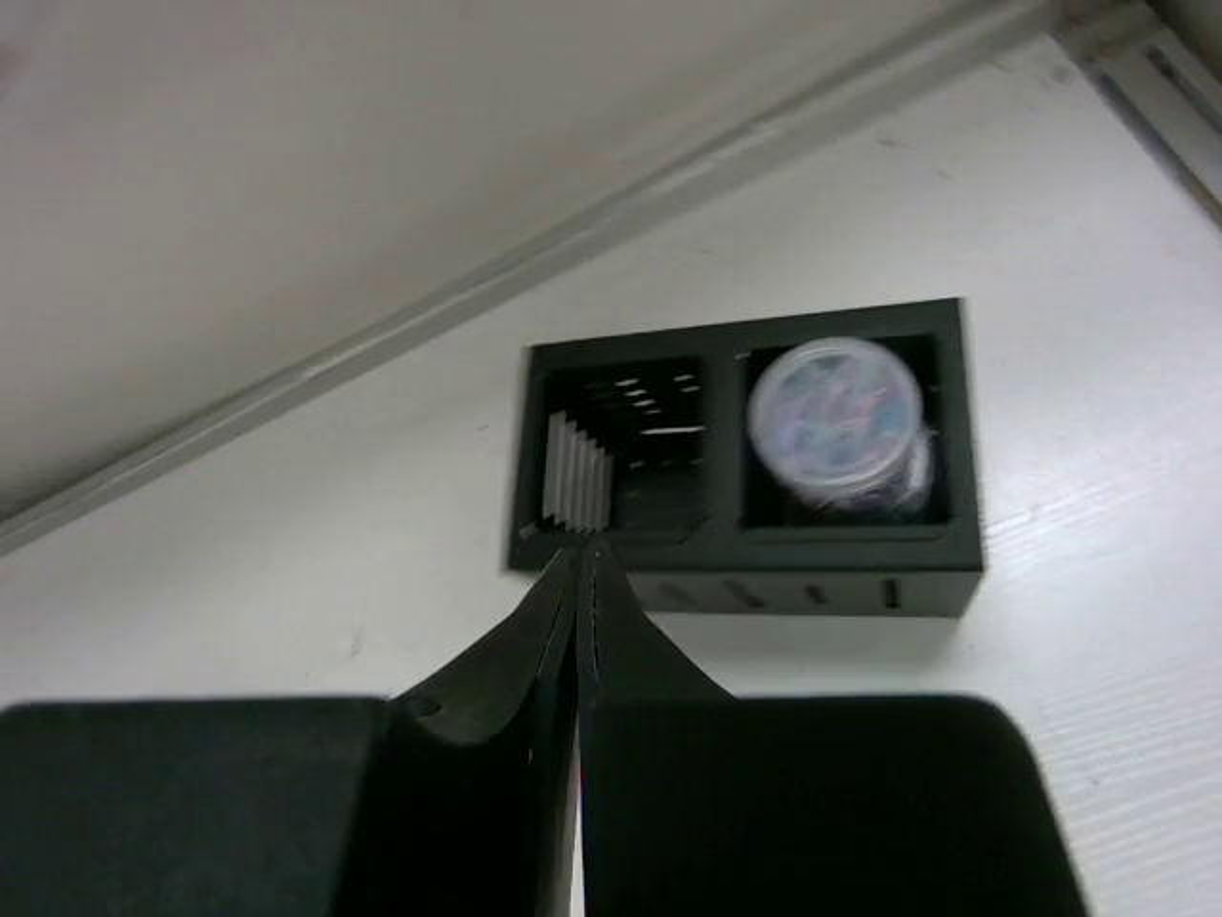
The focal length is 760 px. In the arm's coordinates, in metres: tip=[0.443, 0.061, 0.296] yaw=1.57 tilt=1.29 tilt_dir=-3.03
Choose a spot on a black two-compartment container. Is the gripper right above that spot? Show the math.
Black two-compartment container: pixel (726, 553)
Going straight down, the gripper lands at: (793, 692)
Gap right in the picture ≈ -0.003 m
Gap up in the picture ≈ 0.040 m
Picture right, in the arm's axes = (cos(yaw), sin(yaw)) = (cos(1.57), sin(1.57)) = (0.001, 1.000)
Picture up, in the arm's axes = (-sin(yaw), cos(yaw)) = (-1.000, 0.001)
Move = gap right × picture right + gap up × picture up = -0.003 × (0.001, 1.000) + 0.040 × (-1.000, 0.001) = (-0.040, -0.003) m
New position = tip + move = (0.443, 0.061) + (-0.040, -0.003) = (0.403, 0.058) m
Length of the move = √((-0.040)² + (-0.003)²) = 0.040 m
Lined up (within 0.02 m)? 0.040 ≥ 0.02, so no
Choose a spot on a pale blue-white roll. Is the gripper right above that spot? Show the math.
Pale blue-white roll: pixel (835, 419)
Going straight down, the gripper lands at: (793, 692)
Gap right in the picture ≈ 0.044 m
Gap up in the picture ≈ 0.084 m
Picture right, in the arm's axes = (cos(yaw), sin(yaw)) = (cos(1.57), sin(1.57)) = (0.001, 1.000)
Picture up, in the arm's axes = (-sin(yaw), cos(yaw)) = (-1.000, 0.001)
Move = gap right × picture right + gap up × picture up = 0.044 × (0.001, 1.000) + 0.084 × (-1.000, 0.001) = (-0.084, 0.044) m
New position = tip + move = (0.443, 0.061) + (-0.084, 0.044) = (0.359, 0.105) m
Length of the move = √((-0.084)² + 0.044²) = 0.095 m
Lined up (within 0.02 m)? 0.095 ≥ 0.02, so no
